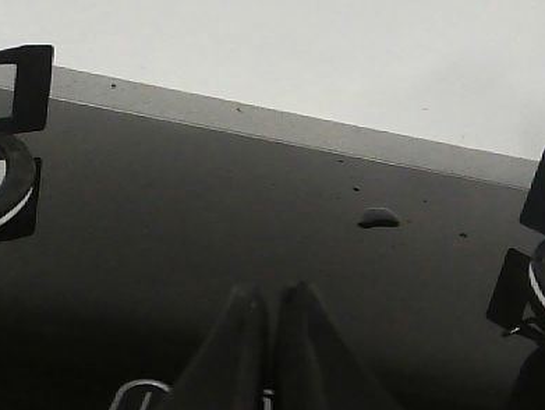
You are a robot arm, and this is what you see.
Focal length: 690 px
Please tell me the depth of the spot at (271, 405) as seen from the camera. 111 mm.
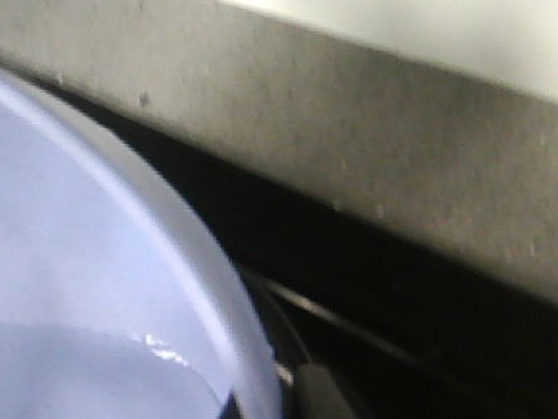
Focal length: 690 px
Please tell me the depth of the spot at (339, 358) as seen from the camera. 334 mm.
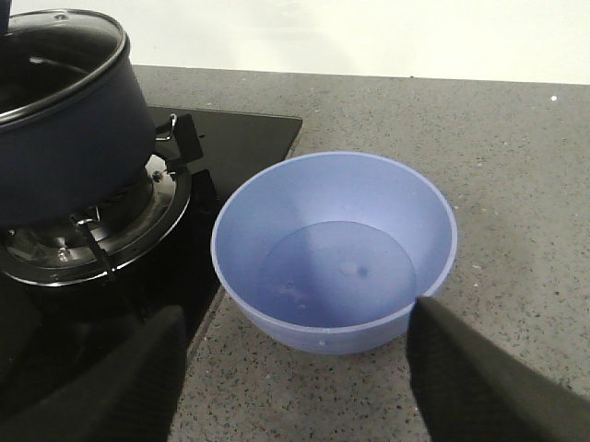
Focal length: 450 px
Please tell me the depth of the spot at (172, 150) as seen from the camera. 445 mm.
